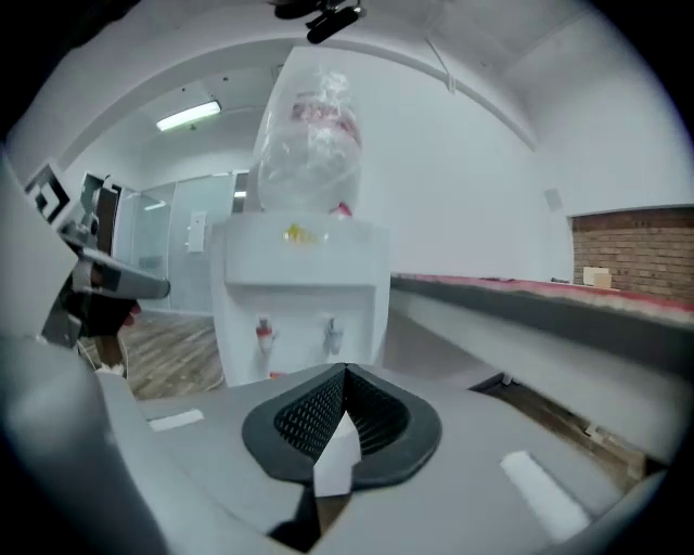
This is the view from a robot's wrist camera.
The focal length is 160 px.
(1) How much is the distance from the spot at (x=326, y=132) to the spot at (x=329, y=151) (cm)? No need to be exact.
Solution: ~5 centimetres
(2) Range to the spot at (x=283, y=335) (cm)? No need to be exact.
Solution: ~26 centimetres
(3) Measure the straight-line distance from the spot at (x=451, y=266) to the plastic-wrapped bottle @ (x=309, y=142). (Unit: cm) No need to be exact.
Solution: ~67 centimetres
